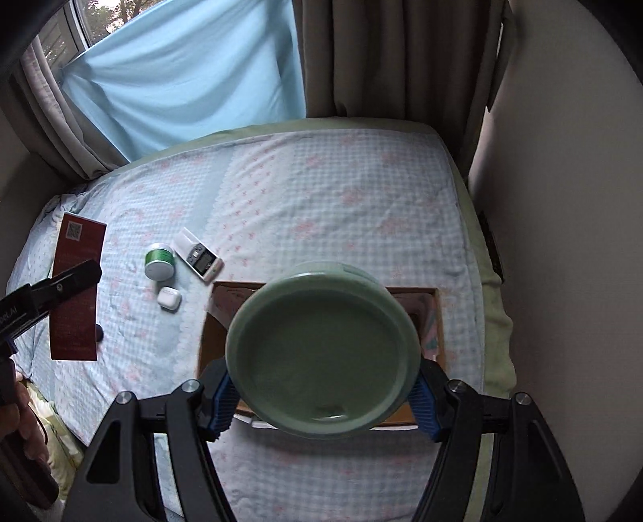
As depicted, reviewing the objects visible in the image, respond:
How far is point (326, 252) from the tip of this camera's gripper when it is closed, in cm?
32.7

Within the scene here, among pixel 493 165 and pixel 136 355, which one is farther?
pixel 493 165

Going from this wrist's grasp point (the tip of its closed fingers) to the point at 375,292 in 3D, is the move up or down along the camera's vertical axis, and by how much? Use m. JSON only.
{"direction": "up", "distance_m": 0.030}

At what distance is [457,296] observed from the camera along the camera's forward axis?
378mm

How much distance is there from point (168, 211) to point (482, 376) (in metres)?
0.786

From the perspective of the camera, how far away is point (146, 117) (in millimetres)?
751

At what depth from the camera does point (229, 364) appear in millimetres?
83

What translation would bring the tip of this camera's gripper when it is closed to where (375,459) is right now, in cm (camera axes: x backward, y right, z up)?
(-15.6, 7.9, -24.2)

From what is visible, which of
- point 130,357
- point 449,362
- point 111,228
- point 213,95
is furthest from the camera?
point 213,95

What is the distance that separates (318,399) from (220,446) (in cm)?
37.7

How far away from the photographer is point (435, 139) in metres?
0.556

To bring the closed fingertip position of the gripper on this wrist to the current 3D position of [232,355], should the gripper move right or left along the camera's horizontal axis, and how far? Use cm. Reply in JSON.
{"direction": "left", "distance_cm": 3.4}

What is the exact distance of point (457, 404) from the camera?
6.4 centimetres

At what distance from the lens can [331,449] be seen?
0.987 ft

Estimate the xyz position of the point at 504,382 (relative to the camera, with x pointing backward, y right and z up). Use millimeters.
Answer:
(-310, 316, -191)

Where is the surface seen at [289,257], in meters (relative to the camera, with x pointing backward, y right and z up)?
(-0.453, -0.059, 0.027)

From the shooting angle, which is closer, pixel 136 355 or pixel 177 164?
pixel 136 355

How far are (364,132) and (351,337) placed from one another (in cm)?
64.4

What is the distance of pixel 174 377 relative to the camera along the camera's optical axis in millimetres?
380

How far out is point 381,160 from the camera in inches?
21.02

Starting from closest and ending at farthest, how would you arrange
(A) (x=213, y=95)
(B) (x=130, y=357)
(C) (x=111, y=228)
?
(B) (x=130, y=357), (C) (x=111, y=228), (A) (x=213, y=95)

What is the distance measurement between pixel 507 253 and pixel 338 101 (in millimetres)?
661

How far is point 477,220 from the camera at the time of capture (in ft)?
1.537

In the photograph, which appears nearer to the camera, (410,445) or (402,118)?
(410,445)

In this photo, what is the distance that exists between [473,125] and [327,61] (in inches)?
17.89

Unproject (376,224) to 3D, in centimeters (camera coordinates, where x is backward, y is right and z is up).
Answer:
(-46.2, 10.5, 9.1)

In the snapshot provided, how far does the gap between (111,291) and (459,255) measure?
2.704ft
